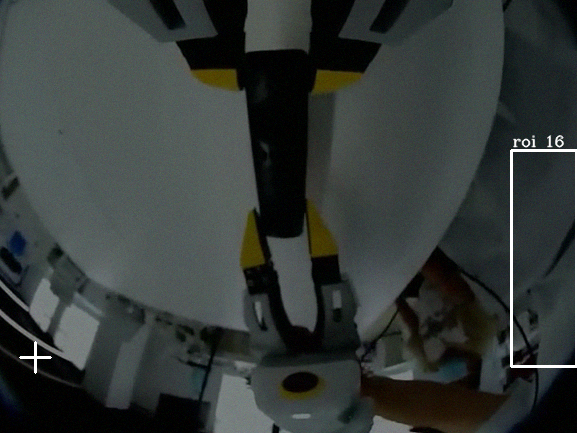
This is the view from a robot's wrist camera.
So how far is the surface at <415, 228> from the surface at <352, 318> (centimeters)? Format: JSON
{"answer_cm": 17.2}
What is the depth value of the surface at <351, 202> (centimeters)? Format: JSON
{"answer_cm": 23.2}
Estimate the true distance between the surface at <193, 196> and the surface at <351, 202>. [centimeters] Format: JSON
{"answer_cm": 18.6}
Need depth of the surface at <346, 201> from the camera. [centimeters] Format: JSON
{"answer_cm": 23.2}
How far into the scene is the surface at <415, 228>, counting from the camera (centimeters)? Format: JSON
{"answer_cm": 25.7}
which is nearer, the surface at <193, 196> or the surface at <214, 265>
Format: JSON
{"answer": "surface at <193, 196>"}
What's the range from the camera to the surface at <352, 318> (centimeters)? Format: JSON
{"answer_cm": 15.2}
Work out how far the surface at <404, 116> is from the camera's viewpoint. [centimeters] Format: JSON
{"answer_cm": 15.9}
